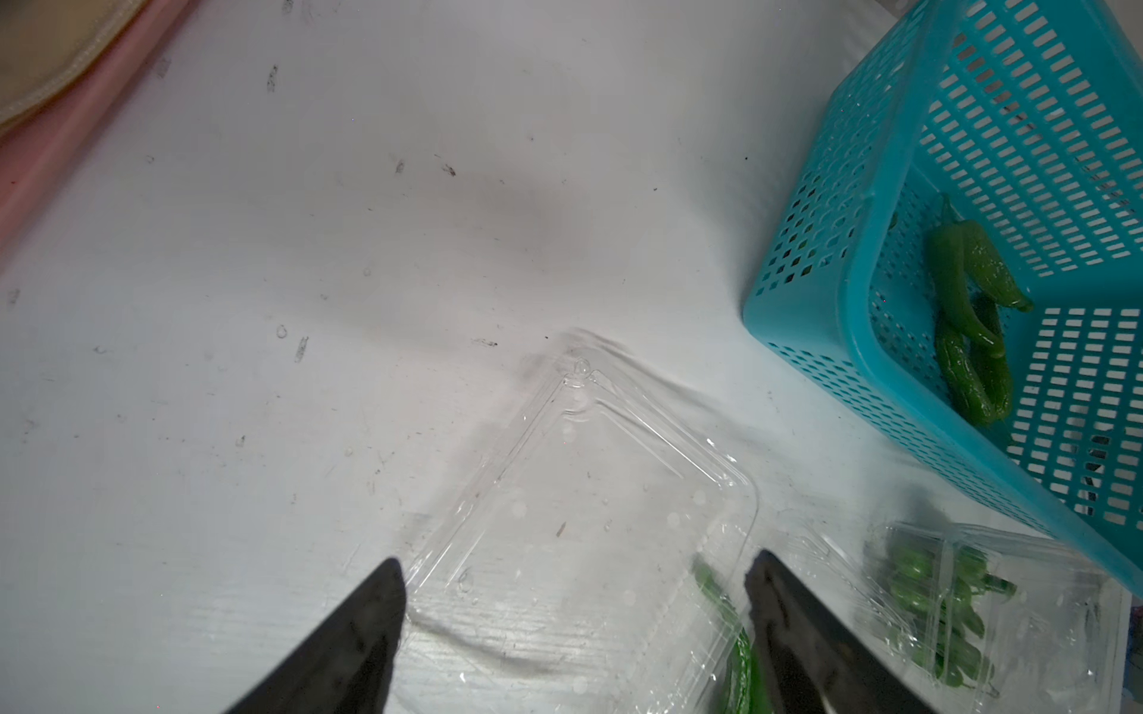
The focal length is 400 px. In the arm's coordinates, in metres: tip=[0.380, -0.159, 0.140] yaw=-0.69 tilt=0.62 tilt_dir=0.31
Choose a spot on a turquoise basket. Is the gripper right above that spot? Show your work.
Turquoise basket: at (990, 107)
Going straight down, the gripper lands at: (485, 463)
Gap right in the picture ≈ 0.313 m
Gap up in the picture ≈ 0.205 m
Picture right, in the arm's axes = (cos(yaw), sin(yaw)) = (cos(-0.69), sin(-0.69)) = (0.771, -0.637)
Picture up, in the arm's axes = (-sin(yaw), cos(yaw)) = (0.637, 0.771)
Move = gap right × picture right + gap up × picture up = 0.313 × (0.771, -0.637) + 0.205 × (0.637, 0.771) = (0.372, -0.041) m
Target = tip + move = (0.380, -0.159) + (0.372, -0.041) = (0.752, -0.200) m
Distance to move = √(0.372² + (-0.041)²) = 0.374 m
Lined up (within 0.02 m)? 0.374 ≥ 0.02, so no
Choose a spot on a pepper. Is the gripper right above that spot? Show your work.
Pepper: at (966, 388)
Going straight down, the gripper lands at: (485, 463)
Gap right in the picture ≈ 0.358 m
Gap up in the picture ≈ 0.032 m
Picture right, in the arm's axes = (cos(yaw), sin(yaw)) = (cos(-0.69), sin(-0.69)) = (0.771, -0.637)
Picture up, in the arm's axes = (-sin(yaw), cos(yaw)) = (0.637, 0.771)
Move = gap right × picture right + gap up × picture up = 0.358 × (0.771, -0.637) + 0.032 × (0.637, 0.771) = (0.296, -0.203) m
Target = tip + move = (0.380, -0.159) + (0.296, -0.203) = (0.676, -0.362) m
Distance to move = √(0.296² + (-0.203)²) = 0.359 m
Lined up (within 0.02 m)? 0.359 ≥ 0.02, so no
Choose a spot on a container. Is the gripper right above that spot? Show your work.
Container: at (561, 616)
Going straight down, the gripper lands at: (485, 463)
Gap right in the picture ≈ 0.042 m
Gap up in the picture ≈ -0.082 m
Picture right, in the arm's axes = (cos(yaw), sin(yaw)) = (cos(-0.69), sin(-0.69)) = (0.771, -0.637)
Picture up, in the arm's axes = (-sin(yaw), cos(yaw)) = (0.637, 0.771)
Move = gap right × picture right + gap up × picture up = 0.042 × (0.771, -0.637) + (-0.082) × (0.637, 0.771) = (-0.020, -0.090) m
Target = tip + move = (0.380, -0.159) + (-0.020, -0.090) = (0.360, -0.249) m
Distance to move = √((-0.020)² + (-0.090)²) = 0.092 m
Lined up (within 0.02 m)? 0.092 ≥ 0.02, so no
